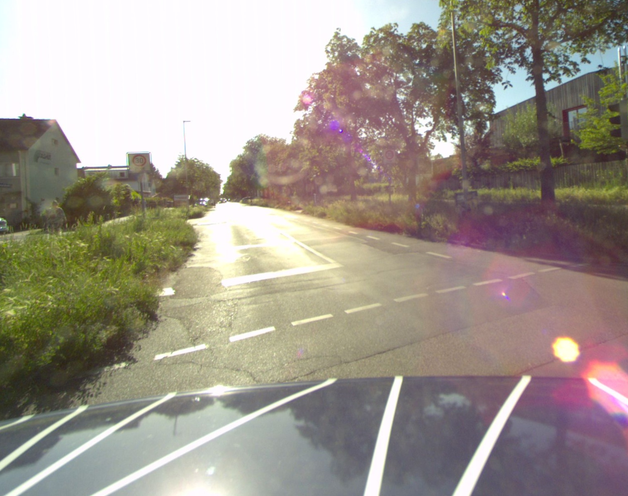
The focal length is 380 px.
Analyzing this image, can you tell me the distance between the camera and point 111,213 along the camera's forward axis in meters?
35.8

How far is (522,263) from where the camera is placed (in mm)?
7109

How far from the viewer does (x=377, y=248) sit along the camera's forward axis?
35.2ft

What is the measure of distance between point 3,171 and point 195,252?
3016cm

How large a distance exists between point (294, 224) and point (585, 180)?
15.6 metres

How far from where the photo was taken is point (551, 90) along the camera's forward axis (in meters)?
24.8

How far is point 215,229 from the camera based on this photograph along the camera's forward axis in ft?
69.3

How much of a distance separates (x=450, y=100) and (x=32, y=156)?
3436 cm

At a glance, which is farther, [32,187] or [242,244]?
[32,187]

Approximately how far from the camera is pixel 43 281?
21.4ft

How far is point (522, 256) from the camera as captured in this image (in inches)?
295

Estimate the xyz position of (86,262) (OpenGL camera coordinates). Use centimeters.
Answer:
(-451, -19, -926)

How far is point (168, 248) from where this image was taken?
35.4 feet

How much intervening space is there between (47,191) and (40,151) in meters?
3.41

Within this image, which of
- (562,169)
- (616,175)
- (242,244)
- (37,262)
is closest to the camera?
(37,262)

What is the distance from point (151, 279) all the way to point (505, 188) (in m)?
21.3

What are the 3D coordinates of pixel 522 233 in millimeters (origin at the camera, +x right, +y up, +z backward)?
(4907, 259, -8127)

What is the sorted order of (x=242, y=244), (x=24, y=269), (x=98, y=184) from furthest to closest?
(x=98, y=184)
(x=242, y=244)
(x=24, y=269)

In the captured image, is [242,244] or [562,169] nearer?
[242,244]

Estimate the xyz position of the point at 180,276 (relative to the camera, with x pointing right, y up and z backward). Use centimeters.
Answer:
(-282, -56, -957)

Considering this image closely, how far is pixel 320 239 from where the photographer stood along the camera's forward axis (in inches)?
533

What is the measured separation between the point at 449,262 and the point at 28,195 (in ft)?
122

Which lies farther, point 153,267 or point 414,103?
point 414,103
